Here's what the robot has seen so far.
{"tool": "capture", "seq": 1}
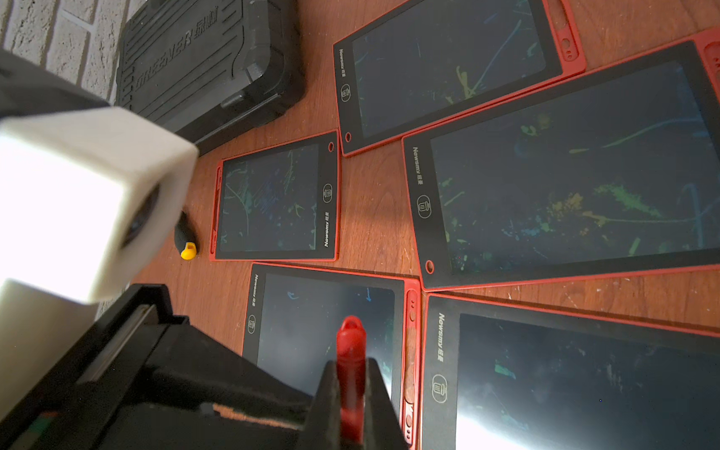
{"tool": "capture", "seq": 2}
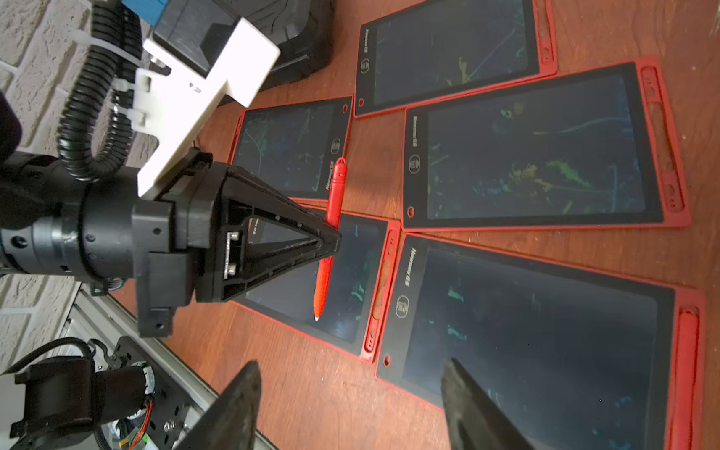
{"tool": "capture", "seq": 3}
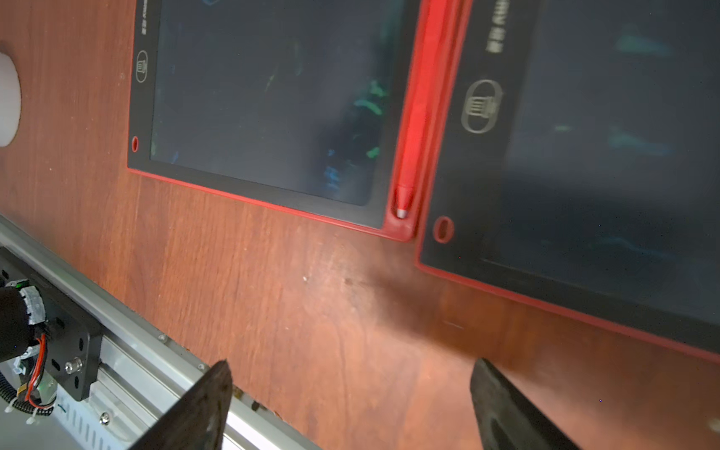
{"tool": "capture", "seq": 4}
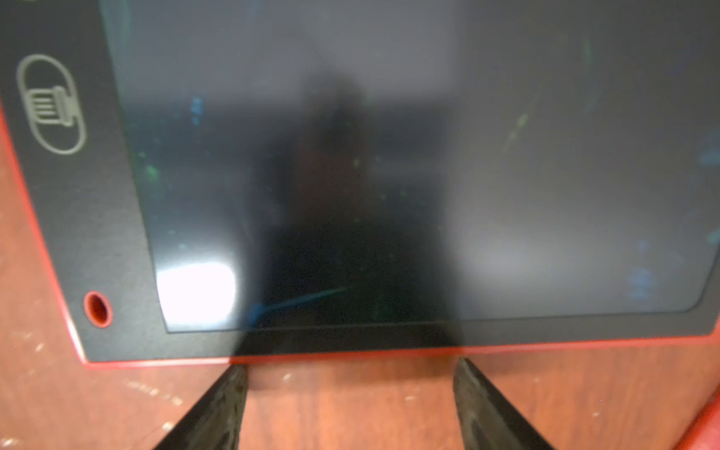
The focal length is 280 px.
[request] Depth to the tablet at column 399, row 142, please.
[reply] 74 millimeters
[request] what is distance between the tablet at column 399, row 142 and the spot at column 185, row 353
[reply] 87 millimeters
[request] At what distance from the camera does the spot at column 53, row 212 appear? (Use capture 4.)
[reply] 73 millimeters
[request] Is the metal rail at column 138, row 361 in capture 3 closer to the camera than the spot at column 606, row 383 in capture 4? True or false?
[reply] false
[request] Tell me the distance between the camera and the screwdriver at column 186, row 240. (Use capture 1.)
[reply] 428 millimeters
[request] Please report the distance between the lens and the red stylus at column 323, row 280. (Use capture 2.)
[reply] 226 millimeters
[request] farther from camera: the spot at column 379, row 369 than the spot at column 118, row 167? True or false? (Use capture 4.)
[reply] true
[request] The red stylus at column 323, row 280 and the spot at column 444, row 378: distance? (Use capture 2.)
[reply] 142 millimeters
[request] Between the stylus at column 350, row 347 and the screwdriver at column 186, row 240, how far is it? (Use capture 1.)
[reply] 430 millimeters
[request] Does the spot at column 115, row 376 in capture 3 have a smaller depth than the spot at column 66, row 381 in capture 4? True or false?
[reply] false
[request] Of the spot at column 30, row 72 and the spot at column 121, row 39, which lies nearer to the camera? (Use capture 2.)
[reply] the spot at column 121, row 39
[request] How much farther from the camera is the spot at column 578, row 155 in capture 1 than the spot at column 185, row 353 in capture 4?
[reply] 131 millimeters
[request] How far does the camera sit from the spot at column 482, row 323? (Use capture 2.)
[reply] 260 millimeters
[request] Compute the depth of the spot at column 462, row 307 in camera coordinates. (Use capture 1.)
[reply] 242 millimeters
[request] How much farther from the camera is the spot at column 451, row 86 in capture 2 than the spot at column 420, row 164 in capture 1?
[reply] 48 millimeters
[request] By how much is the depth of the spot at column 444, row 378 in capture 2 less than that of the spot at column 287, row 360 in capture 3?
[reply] 72 millimeters
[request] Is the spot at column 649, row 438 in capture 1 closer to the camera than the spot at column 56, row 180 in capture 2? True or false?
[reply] false
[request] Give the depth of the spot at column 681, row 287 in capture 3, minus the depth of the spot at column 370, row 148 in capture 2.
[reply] -247 millimeters
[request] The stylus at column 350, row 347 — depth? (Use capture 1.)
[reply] 87 millimeters
